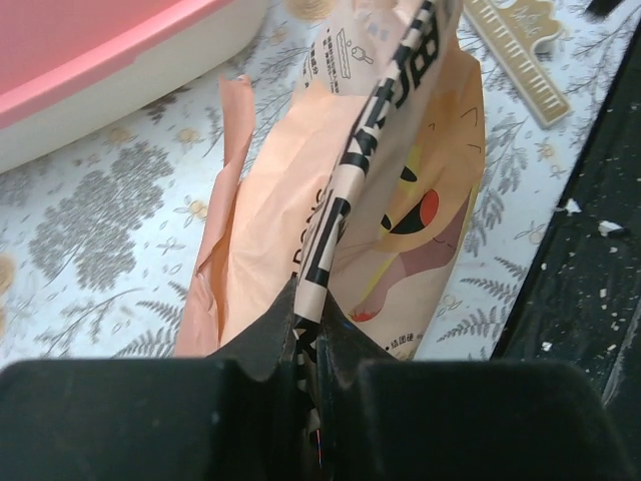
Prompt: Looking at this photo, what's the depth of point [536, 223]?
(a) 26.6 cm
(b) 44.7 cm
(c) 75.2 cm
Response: a

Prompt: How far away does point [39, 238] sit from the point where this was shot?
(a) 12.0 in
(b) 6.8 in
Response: a

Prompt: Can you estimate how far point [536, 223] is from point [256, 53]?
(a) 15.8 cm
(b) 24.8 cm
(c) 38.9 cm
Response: b

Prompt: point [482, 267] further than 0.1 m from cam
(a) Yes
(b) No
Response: a

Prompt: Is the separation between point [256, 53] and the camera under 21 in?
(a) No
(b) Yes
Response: b

